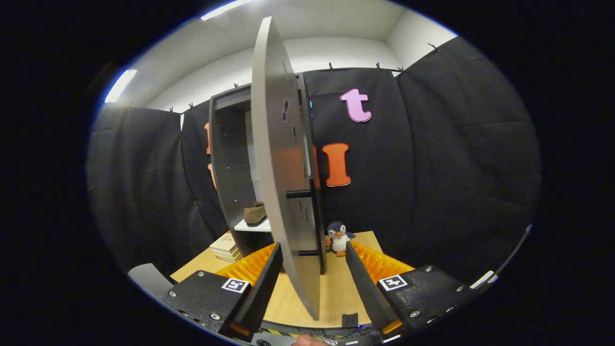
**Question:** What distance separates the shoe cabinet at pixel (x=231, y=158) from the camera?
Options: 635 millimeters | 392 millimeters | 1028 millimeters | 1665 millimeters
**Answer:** 635 millimeters

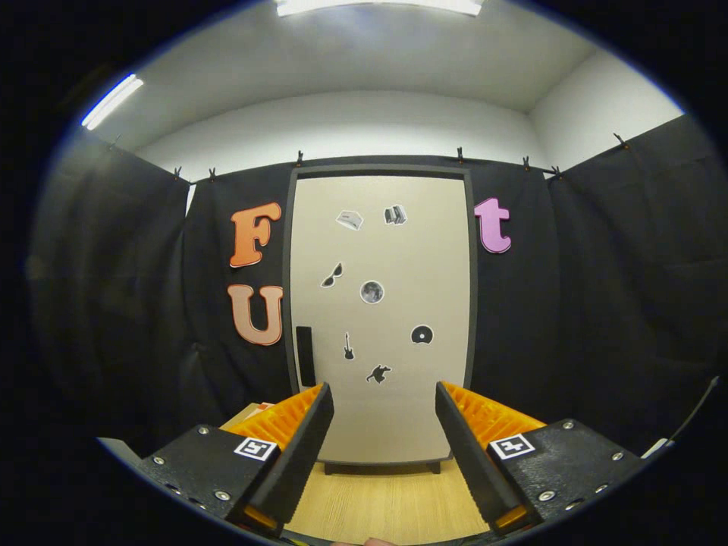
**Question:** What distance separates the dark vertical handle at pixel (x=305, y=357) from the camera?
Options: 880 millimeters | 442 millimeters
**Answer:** 442 millimeters

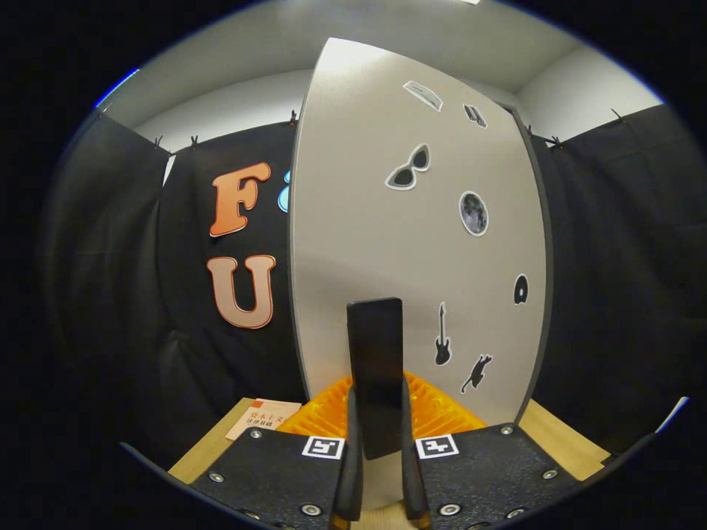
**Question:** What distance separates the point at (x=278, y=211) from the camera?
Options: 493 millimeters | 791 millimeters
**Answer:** 791 millimeters

